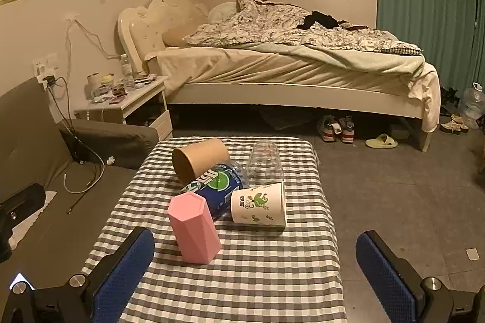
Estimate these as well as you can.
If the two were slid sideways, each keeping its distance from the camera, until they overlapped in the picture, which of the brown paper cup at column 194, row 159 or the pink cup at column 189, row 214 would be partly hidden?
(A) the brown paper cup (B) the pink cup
A
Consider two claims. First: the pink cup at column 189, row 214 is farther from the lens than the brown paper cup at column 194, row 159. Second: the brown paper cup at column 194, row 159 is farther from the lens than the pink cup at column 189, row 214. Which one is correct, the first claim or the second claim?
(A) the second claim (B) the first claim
A
